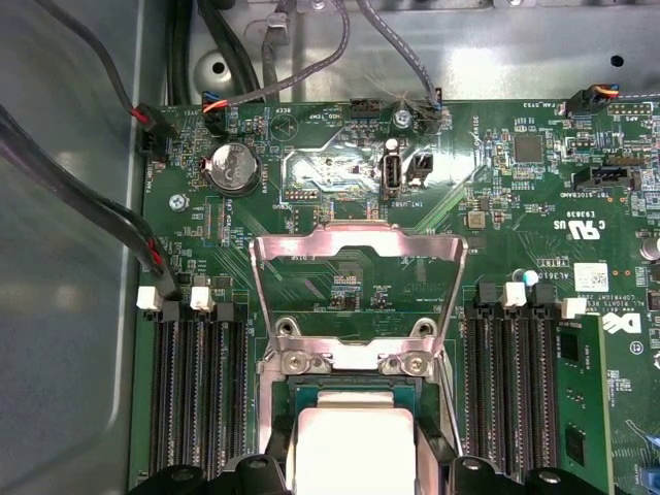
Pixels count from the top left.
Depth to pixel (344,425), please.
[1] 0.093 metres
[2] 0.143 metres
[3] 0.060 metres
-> 2
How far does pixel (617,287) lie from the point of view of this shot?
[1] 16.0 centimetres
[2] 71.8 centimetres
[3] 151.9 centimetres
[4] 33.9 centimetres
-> 1
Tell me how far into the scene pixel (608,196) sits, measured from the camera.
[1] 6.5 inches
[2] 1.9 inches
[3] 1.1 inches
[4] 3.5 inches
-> 1
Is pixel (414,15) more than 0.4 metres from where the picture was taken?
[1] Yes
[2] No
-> 2
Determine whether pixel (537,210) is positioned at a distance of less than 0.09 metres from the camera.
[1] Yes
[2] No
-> 2
